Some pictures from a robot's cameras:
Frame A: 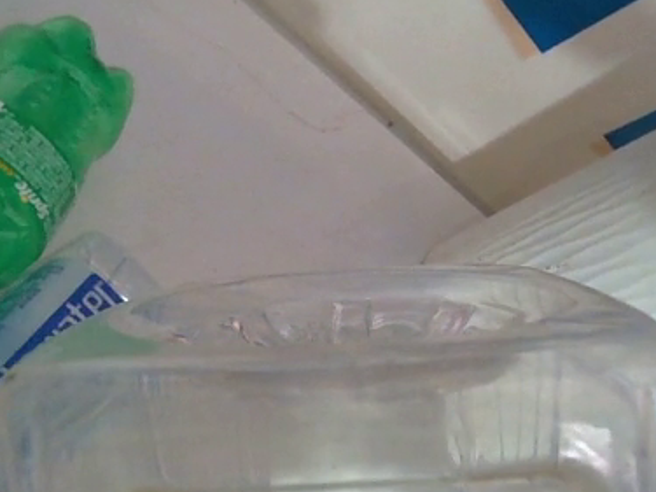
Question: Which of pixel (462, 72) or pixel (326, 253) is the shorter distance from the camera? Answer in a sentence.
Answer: For pixel (462, 72) versus pixel (326, 253), closer to the camera is pixel (326, 253).

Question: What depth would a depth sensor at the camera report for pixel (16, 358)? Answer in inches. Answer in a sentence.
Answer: By my estimate, pixel (16, 358) is 8.6in from the camera.

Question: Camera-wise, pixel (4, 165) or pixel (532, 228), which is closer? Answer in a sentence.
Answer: The nearer to the camera, of pixel (4, 165) and pixel (532, 228), is pixel (4, 165).

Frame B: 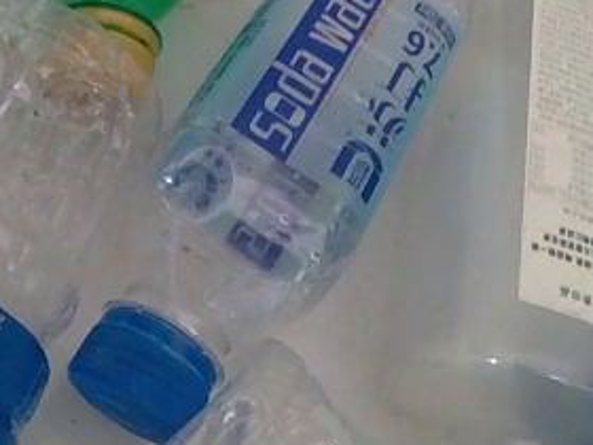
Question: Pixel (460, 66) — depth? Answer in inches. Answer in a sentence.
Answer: The camera is separated from pixel (460, 66) by 10.1in.

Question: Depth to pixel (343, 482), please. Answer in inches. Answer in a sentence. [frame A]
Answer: The distance from the camera to pixel (343, 482) is 2.5in.

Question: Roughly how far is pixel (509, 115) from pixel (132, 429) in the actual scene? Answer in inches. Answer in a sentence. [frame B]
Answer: Going straight from pixel (509, 115) to pixel (132, 429) covers 5.2in.

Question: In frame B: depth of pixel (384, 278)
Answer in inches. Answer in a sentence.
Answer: The photo places pixel (384, 278) at a depth of 10.5in.

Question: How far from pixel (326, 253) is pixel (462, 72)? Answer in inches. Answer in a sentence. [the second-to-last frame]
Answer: The segment joining pixel (462, 72) and pixel (326, 253) has a length of 9.4in.

